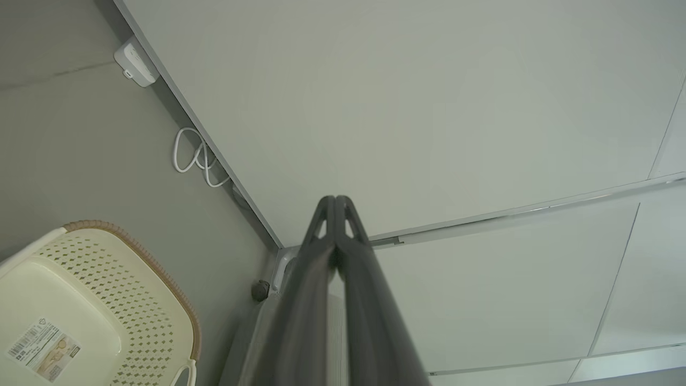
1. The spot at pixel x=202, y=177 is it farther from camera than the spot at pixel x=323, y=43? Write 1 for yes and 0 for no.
1
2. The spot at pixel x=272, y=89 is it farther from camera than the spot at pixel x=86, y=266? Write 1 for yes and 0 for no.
1
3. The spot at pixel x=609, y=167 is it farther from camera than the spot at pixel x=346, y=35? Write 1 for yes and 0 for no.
1
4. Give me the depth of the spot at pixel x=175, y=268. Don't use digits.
Sixty centimetres
